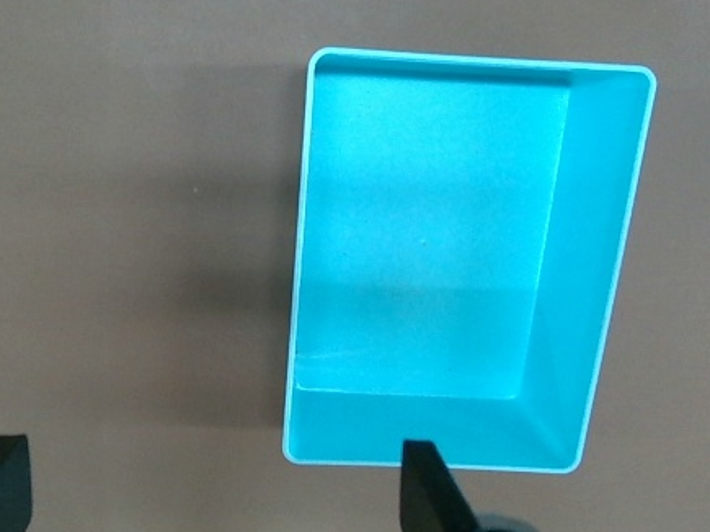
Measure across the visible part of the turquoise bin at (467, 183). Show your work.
Real span ≈ 25.4 cm
Edge pixels: (295, 252), (618, 274)
Span in pixels = √((618 − 295)² + (274 − 252)²) = 324 px
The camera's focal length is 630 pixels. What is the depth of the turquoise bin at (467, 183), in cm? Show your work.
Distance from the camera = focal length × real span / span in pixels = 630 × 25.4 / 324 = 49.4 cm
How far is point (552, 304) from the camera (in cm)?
54.5
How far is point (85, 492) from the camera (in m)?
0.62
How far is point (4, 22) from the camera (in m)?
0.51
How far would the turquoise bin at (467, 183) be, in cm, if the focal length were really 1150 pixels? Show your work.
Distance from the camera = focal length × real span / span in pixels = 1150 × 25.4 / 324 = 90.2 cm
